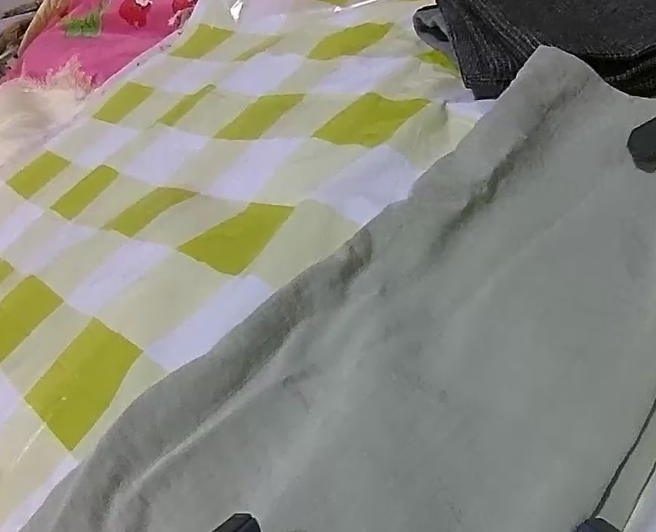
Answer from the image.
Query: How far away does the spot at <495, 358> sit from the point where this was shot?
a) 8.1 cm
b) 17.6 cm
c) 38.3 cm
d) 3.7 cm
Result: b)
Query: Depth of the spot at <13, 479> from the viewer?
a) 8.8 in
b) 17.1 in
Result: a)
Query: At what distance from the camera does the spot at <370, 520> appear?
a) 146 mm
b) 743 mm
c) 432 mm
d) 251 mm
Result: a)
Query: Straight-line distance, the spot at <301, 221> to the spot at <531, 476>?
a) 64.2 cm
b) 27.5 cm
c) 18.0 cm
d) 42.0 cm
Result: c)
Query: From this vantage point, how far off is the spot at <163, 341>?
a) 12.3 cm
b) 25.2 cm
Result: b)
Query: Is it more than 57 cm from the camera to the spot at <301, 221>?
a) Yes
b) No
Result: b)
